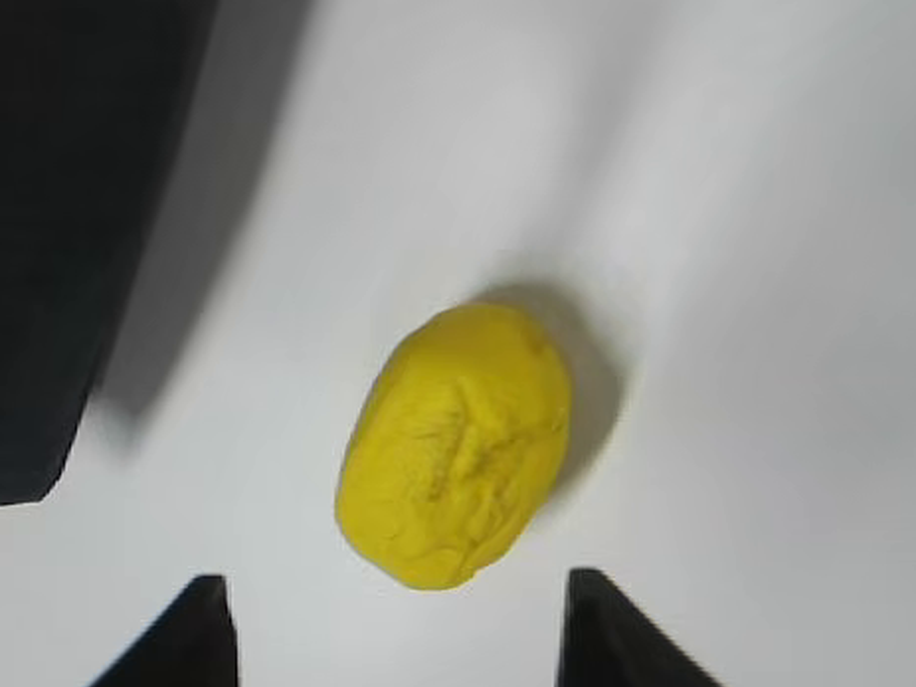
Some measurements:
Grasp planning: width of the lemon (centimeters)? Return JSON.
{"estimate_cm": 4.3}
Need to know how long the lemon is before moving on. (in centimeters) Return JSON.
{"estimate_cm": 6.4}
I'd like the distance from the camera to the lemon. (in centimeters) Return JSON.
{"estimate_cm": 19.6}
